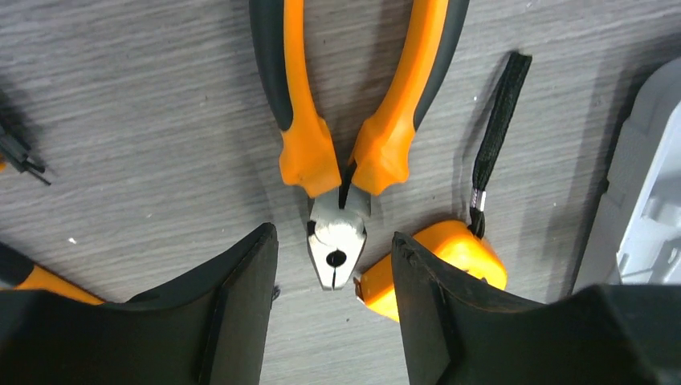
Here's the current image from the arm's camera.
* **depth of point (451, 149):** 14 centimeters
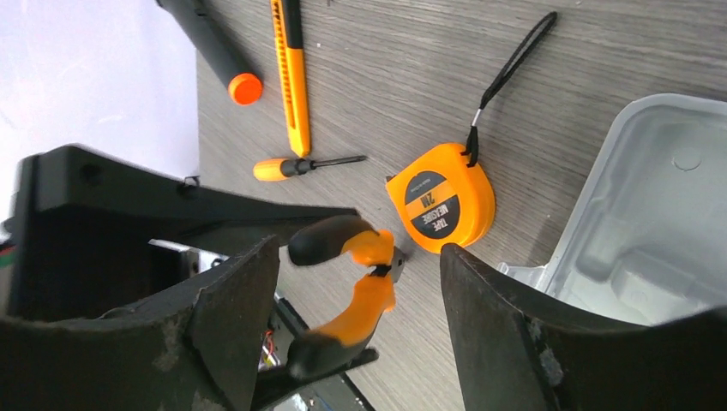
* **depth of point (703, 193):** 14 centimeters
